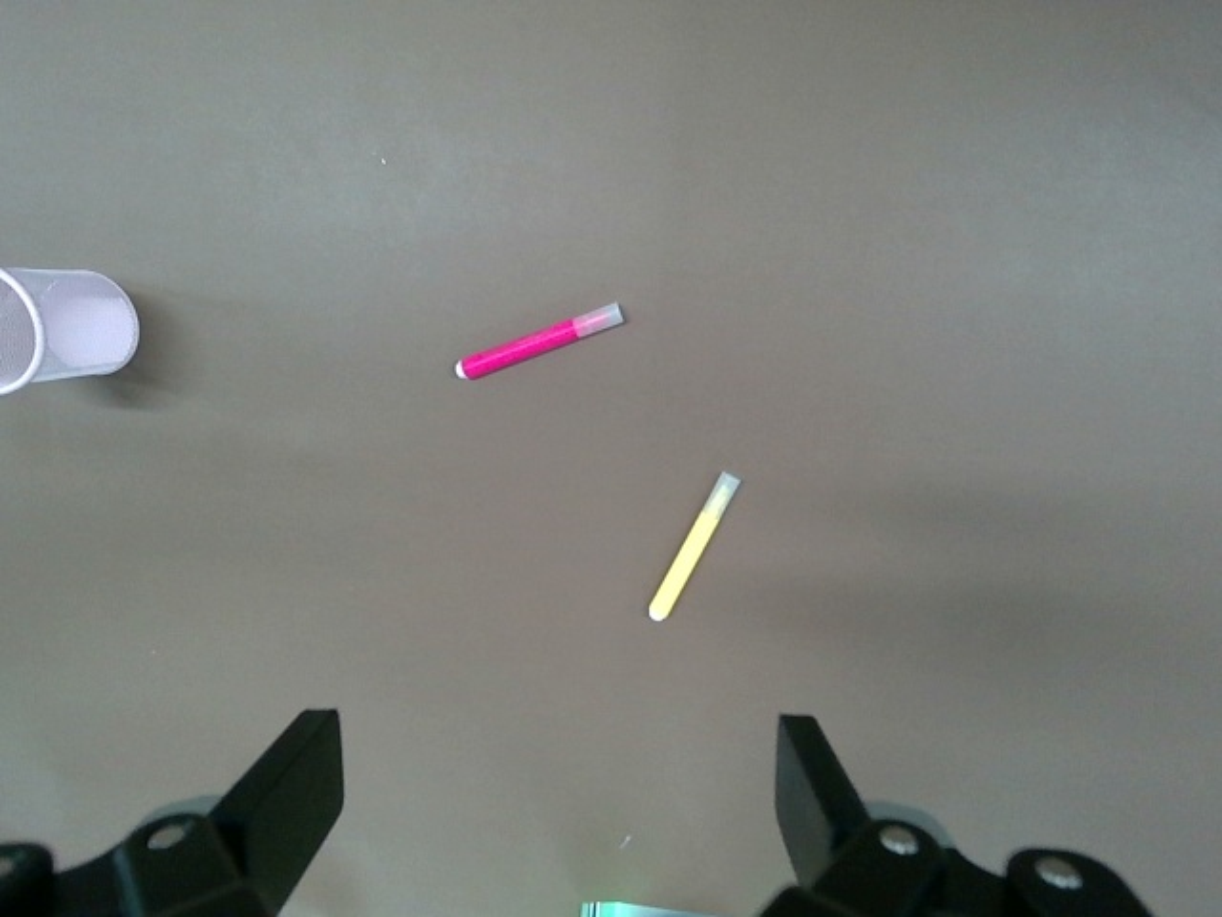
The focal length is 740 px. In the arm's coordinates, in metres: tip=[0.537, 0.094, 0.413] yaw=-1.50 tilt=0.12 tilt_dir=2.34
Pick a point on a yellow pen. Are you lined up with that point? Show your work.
Yellow pen: at (715, 507)
Where the gripper would land: (647, 432)
Gap right in the image ≈ 0.053 m
Gap up in the image ≈ -0.059 m
Image right, in the arm's axes = (cos(yaw), sin(yaw)) = (cos(-1.50), sin(-1.50)) = (0.071, -0.997)
Image up, in the arm's axes = (-sin(yaw), cos(yaw)) = (0.997, 0.071)
Move = gap right × image right + gap up × image up = 0.053 × (0.071, -0.997) + (-0.059) × (0.997, 0.071) = (-0.055, -0.057) m
Target = tip + move = (0.537, 0.094) + (-0.055, -0.057) = (0.482, 0.037) m
Distance to move = √((-0.055)² + (-0.057)²) = 0.079 m
Lined up (within 0.02 m)? 0.079 ≥ 0.02, so no
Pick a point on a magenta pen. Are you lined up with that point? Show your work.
Magenta pen: at (608, 316)
Where the gripper would land: (647, 432)
Gap right in the image ≈ -0.029 m
Gap up in the image ≈ 0.088 m
Image right, in the arm's axes = (cos(yaw), sin(yaw)) = (cos(-1.50), sin(-1.50)) = (0.071, -0.997)
Image up, in the arm's axes = (-sin(yaw), cos(yaw)) = (0.997, 0.071)
Move = gap right × image right + gap up × image up = -0.029 × (0.071, -0.997) + 0.088 × (0.997, 0.071) = (0.086, 0.035) m
Target = tip + move = (0.537, 0.094) + (0.086, 0.035) = (0.623, 0.129) m
Distance to move = √(0.086² + 0.035²) = 0.093 m
Lined up (within 0.02 m)? 0.093 ≥ 0.02, so no
